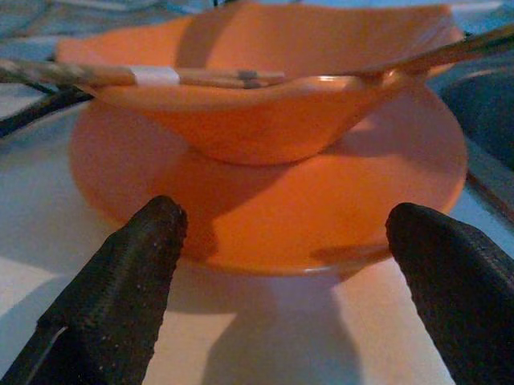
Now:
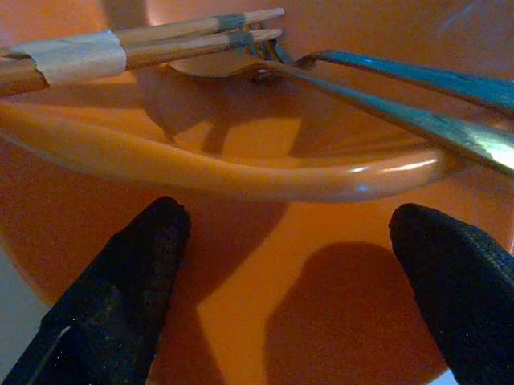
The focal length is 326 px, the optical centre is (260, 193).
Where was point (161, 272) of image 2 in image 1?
on the gripper
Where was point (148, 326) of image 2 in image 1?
on the gripper
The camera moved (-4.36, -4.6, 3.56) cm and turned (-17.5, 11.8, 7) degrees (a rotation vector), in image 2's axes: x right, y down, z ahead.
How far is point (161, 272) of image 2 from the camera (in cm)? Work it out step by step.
Same point in image 1: it moves with the camera, so can't triangulate
Depth ≈ 7.8 cm
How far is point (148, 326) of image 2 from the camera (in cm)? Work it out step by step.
Same point in image 1: it moves with the camera, so can't triangulate
Depth ≈ 7.1 cm
